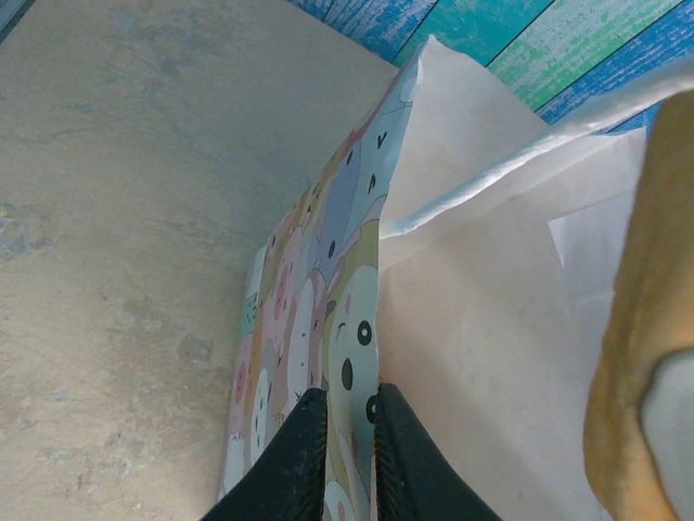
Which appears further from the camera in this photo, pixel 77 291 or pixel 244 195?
pixel 244 195

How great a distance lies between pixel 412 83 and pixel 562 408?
17.3cm

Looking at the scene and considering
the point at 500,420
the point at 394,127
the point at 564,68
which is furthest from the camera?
the point at 564,68

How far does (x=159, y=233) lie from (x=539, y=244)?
27.6 cm

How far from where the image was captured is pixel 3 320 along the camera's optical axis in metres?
0.278

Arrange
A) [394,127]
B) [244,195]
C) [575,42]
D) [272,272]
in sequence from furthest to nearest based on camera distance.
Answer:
[575,42] > [244,195] > [272,272] > [394,127]

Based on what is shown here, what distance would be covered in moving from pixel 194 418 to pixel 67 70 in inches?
11.61

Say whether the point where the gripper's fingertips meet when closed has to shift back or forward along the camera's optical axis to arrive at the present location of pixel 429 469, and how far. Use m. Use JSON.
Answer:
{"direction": "back", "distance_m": 0.037}

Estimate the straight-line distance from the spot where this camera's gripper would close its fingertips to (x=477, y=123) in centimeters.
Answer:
11.3

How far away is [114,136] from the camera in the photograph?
34.1 centimetres

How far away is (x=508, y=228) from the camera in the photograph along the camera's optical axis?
0.239 meters

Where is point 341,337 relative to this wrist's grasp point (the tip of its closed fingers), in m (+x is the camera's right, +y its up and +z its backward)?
(-0.003, 0.012, -0.022)

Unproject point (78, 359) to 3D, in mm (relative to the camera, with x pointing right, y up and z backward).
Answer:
(-187, -68, -290)

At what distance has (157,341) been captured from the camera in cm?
31.5

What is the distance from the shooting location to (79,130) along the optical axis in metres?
0.330

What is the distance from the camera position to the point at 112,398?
0.292m

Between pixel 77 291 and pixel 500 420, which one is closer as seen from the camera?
pixel 500 420

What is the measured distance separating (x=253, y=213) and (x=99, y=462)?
0.712 feet

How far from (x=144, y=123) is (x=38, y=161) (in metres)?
0.084

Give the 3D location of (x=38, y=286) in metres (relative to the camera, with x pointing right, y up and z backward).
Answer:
(-0.216, -0.017, -0.291)

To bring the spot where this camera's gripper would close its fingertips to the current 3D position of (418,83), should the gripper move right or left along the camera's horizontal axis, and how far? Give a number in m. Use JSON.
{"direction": "right", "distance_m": 0.019}

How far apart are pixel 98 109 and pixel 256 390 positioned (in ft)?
0.882

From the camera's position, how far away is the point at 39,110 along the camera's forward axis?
321mm

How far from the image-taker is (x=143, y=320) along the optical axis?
0.314 meters

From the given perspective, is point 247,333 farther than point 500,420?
Yes

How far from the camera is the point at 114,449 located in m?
0.285

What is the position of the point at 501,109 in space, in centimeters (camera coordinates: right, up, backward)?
(5.4, 5.4, -15.0)
